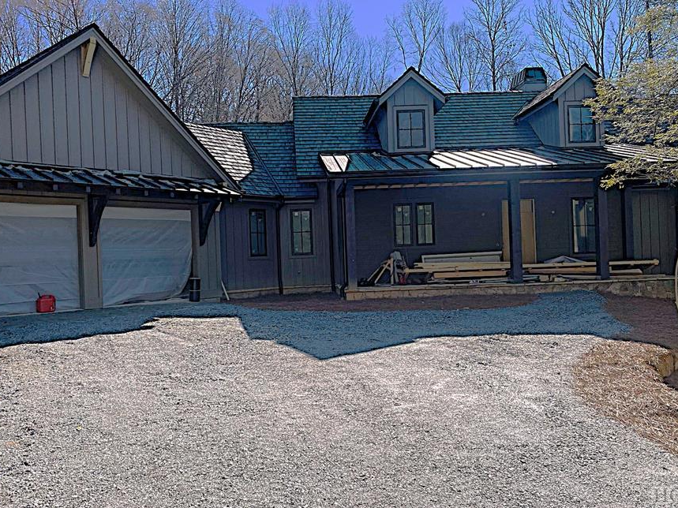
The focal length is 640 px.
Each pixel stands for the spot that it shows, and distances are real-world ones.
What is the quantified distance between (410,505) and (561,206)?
15.1 meters

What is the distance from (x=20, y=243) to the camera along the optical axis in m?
11.7

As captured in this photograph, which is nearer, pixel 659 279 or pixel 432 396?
pixel 432 396

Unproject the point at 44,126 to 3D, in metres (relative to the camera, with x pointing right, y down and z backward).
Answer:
(-5.45, -2.36, -11.85)

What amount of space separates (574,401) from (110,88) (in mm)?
10851

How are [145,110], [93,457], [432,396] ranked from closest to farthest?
[93,457]
[432,396]
[145,110]

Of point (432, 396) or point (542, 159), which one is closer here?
point (432, 396)

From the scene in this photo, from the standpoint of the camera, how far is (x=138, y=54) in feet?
101

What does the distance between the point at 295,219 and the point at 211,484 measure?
1352 centimetres

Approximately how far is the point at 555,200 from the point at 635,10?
51.5 feet

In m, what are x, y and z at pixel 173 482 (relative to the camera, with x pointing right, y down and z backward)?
(-1.10, 1.51, -4.25)

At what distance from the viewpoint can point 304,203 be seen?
1747 centimetres

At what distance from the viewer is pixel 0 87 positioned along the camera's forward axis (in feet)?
35.9

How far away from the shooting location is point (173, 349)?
28.3 feet

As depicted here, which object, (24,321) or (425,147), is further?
(425,147)

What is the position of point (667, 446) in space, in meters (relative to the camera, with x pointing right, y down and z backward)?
(2.56, 1.50, -5.06)

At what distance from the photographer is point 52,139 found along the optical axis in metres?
12.0

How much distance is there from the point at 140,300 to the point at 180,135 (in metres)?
3.71

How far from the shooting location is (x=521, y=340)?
31.1 ft

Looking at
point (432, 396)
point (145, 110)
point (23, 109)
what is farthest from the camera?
point (145, 110)

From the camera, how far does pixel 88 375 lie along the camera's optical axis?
7063mm

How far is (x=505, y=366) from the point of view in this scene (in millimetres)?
7795

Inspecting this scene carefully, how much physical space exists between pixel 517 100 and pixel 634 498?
57.1 ft
